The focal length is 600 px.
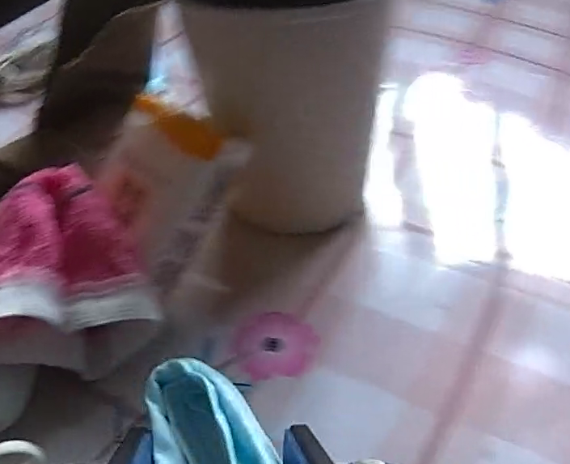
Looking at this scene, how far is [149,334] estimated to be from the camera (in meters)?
0.205

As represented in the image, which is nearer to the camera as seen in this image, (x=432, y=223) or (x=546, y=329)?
(x=546, y=329)

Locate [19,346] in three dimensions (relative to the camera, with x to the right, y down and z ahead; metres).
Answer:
(-0.082, 0.034, 0.172)

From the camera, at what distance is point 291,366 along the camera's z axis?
0.204 m

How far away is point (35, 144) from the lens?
0.253m

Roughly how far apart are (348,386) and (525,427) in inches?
2.43

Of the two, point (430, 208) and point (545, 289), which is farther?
point (430, 208)

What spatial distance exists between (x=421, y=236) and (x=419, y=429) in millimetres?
91

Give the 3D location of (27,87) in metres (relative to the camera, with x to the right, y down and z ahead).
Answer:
(-0.161, -0.096, 0.352)

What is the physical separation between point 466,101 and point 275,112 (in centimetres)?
16.7

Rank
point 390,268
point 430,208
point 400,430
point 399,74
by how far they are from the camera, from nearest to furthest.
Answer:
point 400,430
point 390,268
point 430,208
point 399,74

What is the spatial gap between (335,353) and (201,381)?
83mm

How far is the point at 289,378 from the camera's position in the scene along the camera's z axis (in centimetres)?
20.0

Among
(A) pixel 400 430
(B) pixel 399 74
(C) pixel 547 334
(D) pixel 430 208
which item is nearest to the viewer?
(A) pixel 400 430

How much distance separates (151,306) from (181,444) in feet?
0.235

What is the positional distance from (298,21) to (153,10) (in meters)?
0.096

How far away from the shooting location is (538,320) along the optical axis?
21.2 cm

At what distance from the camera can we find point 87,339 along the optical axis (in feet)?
0.633

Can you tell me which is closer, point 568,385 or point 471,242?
point 568,385

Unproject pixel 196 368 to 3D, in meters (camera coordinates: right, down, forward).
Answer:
(-0.020, 0.031, 0.136)

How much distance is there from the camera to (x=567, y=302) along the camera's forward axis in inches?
8.55

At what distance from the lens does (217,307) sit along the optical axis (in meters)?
0.225

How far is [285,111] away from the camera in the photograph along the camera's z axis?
0.671 feet
